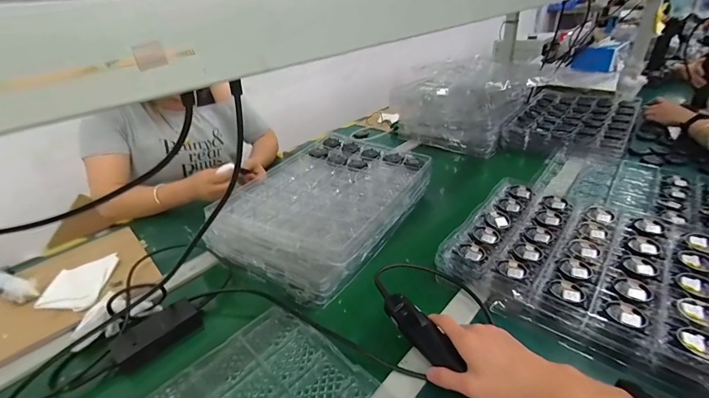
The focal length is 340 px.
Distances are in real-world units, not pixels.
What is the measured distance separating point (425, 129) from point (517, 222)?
1.695 ft

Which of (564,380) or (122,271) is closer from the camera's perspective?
(564,380)

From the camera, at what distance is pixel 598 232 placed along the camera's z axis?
0.581 m

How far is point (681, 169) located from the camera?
31.92 inches

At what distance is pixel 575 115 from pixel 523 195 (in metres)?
0.614

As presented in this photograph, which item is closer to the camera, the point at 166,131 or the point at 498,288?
the point at 498,288

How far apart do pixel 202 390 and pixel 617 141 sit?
1064mm

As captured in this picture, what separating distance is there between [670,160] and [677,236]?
43.3 cm

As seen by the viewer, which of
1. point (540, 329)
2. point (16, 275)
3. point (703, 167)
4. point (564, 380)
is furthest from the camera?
point (703, 167)

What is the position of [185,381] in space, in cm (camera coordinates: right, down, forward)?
(-23.2, 25.1, 46.5)

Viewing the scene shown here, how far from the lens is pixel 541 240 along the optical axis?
0.580 m

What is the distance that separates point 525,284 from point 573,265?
0.322ft

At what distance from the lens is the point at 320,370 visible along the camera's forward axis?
18.05 inches

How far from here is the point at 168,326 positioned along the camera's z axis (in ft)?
1.707

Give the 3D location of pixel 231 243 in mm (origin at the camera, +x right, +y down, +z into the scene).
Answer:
(-223, 80, 614)

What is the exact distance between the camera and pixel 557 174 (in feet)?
2.728

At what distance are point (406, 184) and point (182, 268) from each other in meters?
0.487

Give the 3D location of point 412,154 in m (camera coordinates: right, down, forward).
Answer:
(0.143, -0.110, 0.838)

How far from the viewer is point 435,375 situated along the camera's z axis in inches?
16.04

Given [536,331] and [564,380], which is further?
[536,331]

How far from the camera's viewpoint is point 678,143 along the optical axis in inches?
36.41

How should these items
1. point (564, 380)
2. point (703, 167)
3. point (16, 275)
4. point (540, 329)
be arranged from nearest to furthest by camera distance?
1. point (564, 380)
2. point (540, 329)
3. point (16, 275)
4. point (703, 167)

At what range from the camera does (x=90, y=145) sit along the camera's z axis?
836 millimetres
